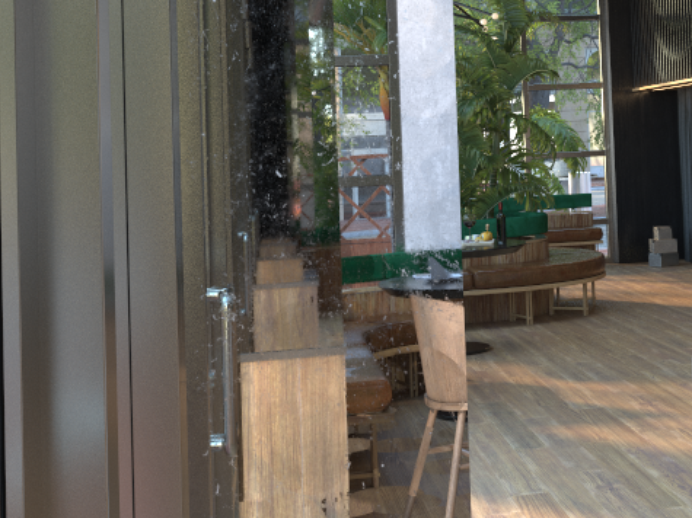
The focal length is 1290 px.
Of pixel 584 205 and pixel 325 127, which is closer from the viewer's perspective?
pixel 325 127

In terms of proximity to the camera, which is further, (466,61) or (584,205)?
(584,205)

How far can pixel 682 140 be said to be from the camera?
14.7m

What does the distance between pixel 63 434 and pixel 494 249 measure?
7.97 metres

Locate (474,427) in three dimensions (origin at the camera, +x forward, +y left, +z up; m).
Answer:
(6.88, -0.67, -0.87)

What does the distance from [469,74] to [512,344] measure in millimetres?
3079

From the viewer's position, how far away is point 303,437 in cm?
184

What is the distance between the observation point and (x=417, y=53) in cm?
181

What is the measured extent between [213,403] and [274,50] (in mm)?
482

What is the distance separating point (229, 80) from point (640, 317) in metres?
9.06

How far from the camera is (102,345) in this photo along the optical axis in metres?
1.02

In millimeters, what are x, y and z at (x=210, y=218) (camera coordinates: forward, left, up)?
(1808, 180, 56)

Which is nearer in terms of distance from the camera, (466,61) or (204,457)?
(204,457)

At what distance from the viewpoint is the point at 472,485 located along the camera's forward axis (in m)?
5.74

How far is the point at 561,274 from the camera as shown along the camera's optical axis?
10.5m

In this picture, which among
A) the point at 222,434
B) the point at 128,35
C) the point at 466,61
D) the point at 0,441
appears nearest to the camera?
the point at 0,441

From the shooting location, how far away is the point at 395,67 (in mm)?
1805

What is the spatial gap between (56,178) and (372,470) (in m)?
0.95

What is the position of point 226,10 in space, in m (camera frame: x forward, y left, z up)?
(1.79, 0.16, 0.34)

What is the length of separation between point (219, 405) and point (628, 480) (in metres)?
4.07

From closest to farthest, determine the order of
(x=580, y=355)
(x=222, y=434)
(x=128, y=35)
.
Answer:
(x=128, y=35) < (x=222, y=434) < (x=580, y=355)

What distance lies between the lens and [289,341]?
6.00 ft

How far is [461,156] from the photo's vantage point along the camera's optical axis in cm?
1110
